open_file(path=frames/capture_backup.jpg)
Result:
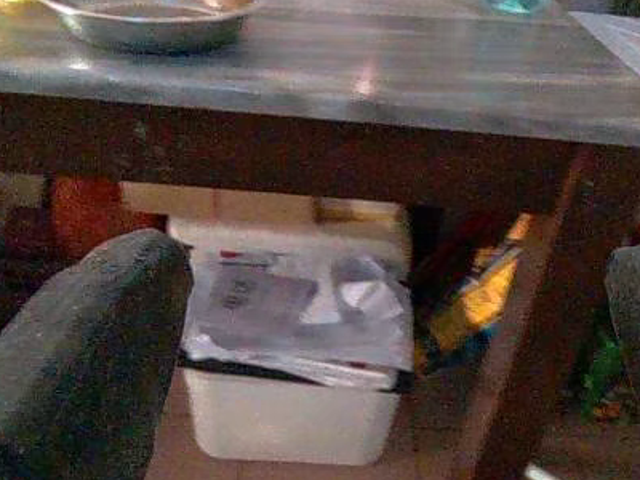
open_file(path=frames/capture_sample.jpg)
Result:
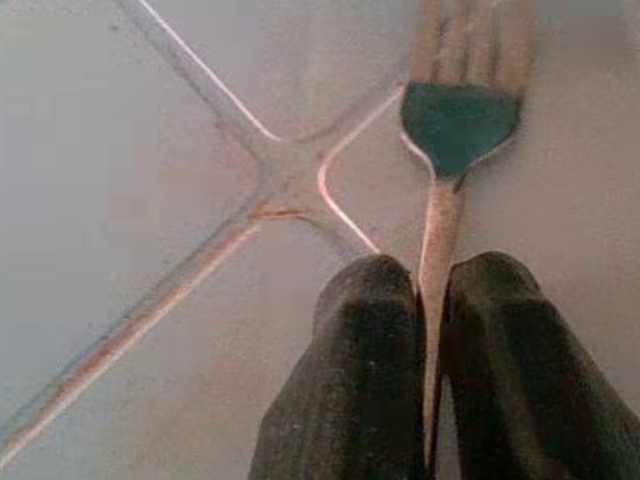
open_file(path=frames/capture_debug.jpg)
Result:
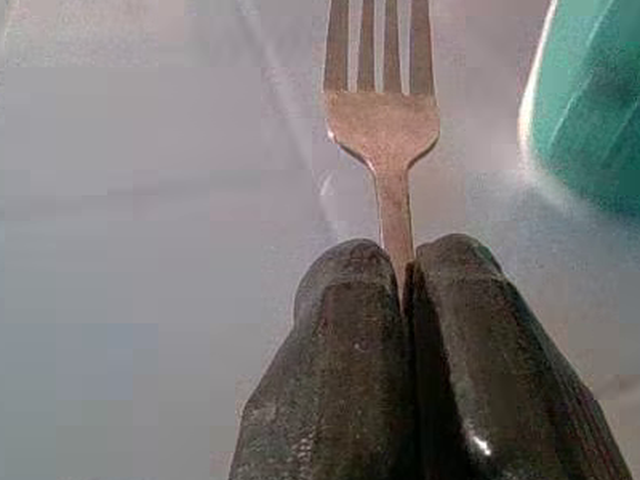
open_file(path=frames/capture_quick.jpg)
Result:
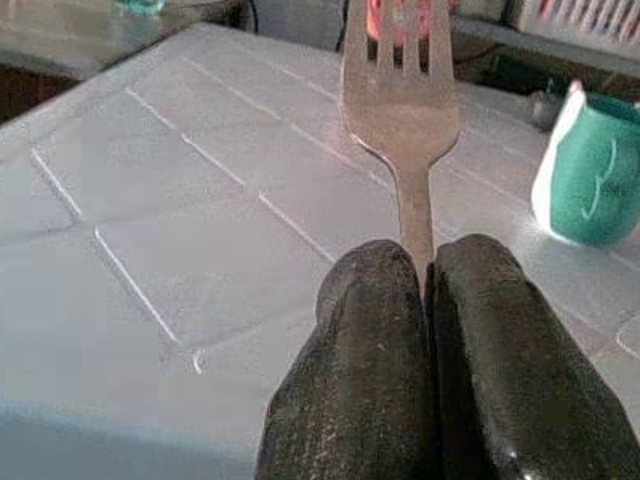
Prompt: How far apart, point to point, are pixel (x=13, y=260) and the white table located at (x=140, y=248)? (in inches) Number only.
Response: 2.2

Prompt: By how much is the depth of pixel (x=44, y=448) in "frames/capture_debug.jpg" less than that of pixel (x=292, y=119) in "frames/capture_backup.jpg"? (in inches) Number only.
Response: 12.5

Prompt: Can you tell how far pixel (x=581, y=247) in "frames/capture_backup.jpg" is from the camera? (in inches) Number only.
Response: 19.9

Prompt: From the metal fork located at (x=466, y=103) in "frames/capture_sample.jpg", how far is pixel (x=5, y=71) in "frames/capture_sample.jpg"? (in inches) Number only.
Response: 3.7

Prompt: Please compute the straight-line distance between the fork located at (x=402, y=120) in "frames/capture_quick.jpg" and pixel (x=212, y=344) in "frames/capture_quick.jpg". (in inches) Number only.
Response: 6.2

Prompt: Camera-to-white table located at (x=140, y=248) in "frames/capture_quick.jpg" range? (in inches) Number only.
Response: 12.5

